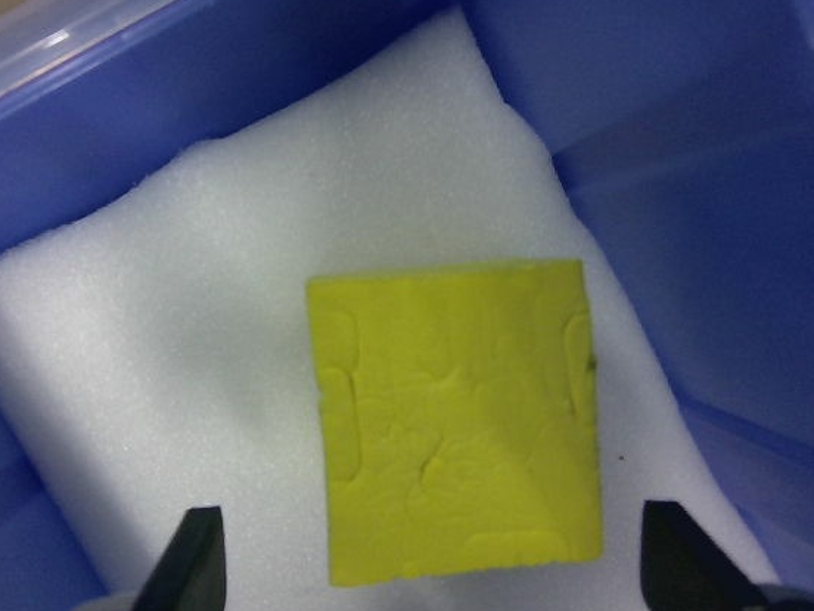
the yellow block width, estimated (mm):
56
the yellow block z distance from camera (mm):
139
